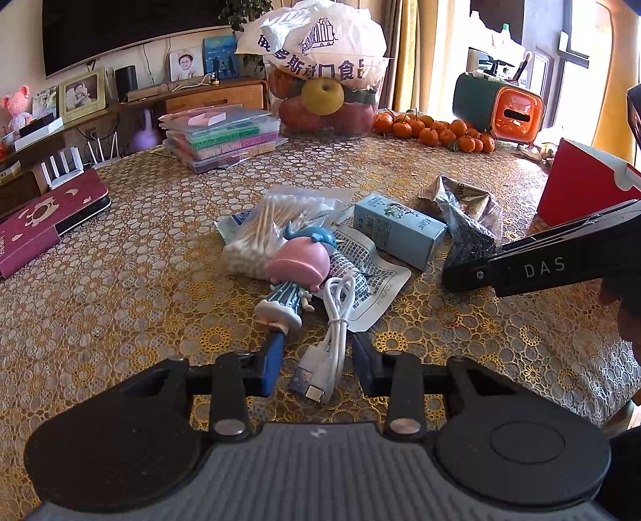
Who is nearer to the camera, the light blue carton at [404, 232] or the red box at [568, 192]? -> the light blue carton
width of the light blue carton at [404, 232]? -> roughly 4.0 cm
